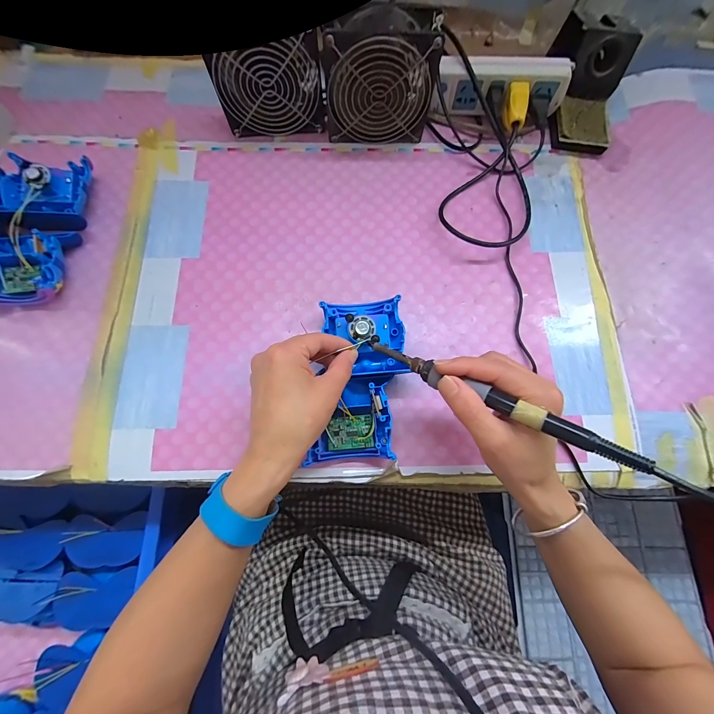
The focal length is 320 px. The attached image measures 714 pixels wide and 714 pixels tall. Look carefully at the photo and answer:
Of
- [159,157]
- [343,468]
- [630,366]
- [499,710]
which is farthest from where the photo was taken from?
[159,157]

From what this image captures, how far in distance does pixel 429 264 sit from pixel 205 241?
26.6 centimetres

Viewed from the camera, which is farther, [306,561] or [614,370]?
[306,561]

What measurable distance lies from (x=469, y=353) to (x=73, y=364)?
0.417 metres

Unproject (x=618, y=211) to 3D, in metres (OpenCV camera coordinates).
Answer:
(0.330, -0.183, 0.404)

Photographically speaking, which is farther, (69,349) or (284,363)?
(69,349)

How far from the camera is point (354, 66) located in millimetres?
333

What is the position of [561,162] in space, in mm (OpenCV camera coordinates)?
(265, -252, 416)

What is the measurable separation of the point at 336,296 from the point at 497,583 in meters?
0.427

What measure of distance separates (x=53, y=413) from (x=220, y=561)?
246 millimetres

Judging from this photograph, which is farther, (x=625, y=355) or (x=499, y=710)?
(x=625, y=355)

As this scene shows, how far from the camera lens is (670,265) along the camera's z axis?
1.244ft

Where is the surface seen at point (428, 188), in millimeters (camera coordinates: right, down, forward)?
(91, -212, 405)

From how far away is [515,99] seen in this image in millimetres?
386

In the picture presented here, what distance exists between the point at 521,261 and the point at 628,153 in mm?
231

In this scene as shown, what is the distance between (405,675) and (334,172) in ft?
1.591

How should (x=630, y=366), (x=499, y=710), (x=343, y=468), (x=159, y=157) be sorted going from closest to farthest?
1. (x=499, y=710)
2. (x=343, y=468)
3. (x=630, y=366)
4. (x=159, y=157)

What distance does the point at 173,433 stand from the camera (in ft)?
1.043

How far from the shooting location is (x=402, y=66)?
335 millimetres

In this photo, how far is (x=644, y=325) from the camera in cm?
36.2

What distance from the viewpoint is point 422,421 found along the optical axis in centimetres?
32.6

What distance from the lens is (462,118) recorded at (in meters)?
0.430

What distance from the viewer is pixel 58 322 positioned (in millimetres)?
347
